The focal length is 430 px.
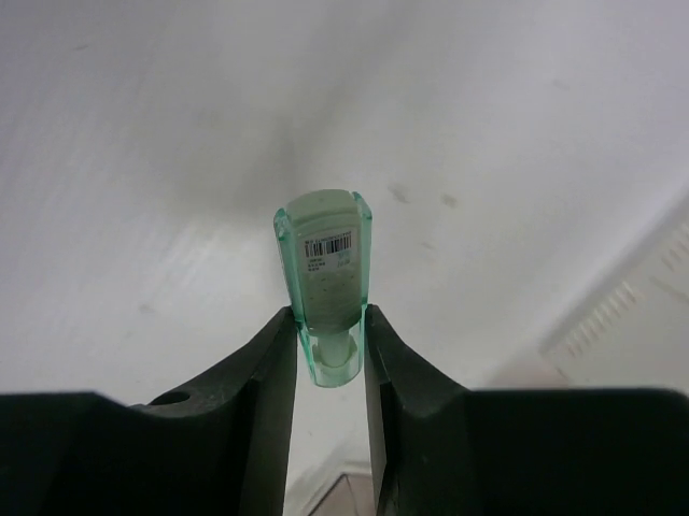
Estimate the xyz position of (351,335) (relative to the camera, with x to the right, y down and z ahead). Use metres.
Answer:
(0.002, 0.026, 0.146)

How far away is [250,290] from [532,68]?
15.8 cm

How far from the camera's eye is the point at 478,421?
0.107 feet

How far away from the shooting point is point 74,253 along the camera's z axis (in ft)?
0.523

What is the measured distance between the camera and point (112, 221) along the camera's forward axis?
158mm

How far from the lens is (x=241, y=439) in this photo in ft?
0.219

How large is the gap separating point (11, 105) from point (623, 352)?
31.7 centimetres

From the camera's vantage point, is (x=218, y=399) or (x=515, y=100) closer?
(x=218, y=399)

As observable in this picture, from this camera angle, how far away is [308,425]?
10.04 inches

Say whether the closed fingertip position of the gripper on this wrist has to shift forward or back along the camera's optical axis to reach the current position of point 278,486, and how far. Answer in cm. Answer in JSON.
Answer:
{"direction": "back", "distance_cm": 5.1}

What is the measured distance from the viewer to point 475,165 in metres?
0.199

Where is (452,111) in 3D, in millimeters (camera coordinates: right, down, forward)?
(45, -64, 181)

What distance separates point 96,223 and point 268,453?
0.116 meters

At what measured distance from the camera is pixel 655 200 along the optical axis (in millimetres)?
254

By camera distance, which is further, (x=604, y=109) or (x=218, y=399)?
(x=604, y=109)

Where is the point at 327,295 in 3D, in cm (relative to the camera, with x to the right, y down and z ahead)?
(-0.6, 1.0, 12.9)

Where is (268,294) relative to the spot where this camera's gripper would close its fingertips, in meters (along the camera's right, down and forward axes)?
(-0.031, -0.004, 0.049)

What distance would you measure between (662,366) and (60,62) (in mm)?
313

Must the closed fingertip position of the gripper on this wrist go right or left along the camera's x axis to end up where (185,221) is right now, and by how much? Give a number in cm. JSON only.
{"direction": "left", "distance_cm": 5.8}

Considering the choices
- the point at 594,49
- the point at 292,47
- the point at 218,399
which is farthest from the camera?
the point at 594,49

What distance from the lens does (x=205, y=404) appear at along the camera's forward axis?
0.069 meters

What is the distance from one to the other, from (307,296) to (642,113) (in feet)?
0.674

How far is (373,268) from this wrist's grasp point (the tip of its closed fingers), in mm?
65

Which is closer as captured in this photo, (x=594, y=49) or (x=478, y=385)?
(x=594, y=49)

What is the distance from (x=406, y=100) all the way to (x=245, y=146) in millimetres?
67

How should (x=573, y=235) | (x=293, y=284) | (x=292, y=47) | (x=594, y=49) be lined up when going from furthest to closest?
(x=573, y=235) > (x=594, y=49) > (x=292, y=47) > (x=293, y=284)

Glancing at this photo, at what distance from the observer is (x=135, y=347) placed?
0.189 meters
